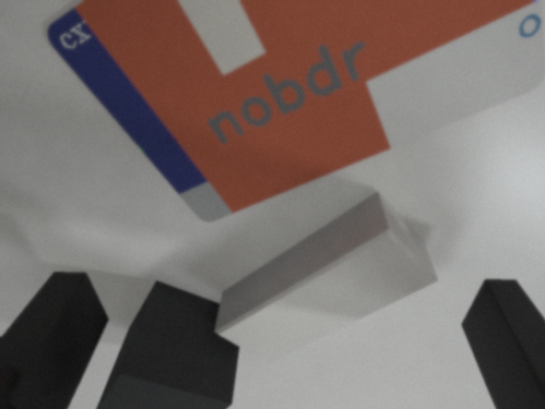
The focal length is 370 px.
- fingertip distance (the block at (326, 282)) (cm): 1.4
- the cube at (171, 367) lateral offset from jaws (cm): 3.2 to the left
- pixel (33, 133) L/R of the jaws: left
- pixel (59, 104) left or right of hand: left
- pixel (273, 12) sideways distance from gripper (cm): 0.2 to the left
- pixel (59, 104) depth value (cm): 8.2
